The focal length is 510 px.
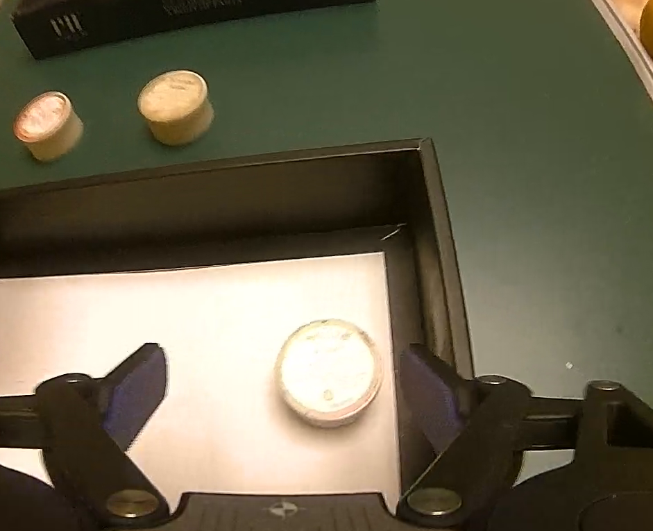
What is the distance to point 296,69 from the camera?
0.31m

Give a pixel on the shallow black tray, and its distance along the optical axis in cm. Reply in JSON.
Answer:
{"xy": [177, 203], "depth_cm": 22.5}

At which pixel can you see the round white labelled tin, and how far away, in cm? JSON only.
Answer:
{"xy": [328, 373], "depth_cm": 19.6}

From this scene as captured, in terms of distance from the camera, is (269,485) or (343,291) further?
(343,291)

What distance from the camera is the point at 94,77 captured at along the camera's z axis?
1.079 ft

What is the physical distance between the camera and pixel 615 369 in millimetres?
210

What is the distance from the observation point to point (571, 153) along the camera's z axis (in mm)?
265

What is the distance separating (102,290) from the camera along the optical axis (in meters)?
0.25

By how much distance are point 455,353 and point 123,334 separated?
158 millimetres

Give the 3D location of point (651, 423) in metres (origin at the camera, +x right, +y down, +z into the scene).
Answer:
(0.057, 0.028, 0.075)

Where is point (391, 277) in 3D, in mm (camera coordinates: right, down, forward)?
(30, 6, 239)

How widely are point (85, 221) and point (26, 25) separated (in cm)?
21.3

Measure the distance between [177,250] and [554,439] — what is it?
0.21 meters

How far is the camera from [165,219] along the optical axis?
9.24 inches

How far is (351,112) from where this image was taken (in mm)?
289

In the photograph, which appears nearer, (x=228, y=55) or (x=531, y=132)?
(x=531, y=132)

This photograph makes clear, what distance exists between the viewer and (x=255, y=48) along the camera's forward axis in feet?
1.06

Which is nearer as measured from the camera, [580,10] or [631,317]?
[631,317]

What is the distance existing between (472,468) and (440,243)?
4.69 inches
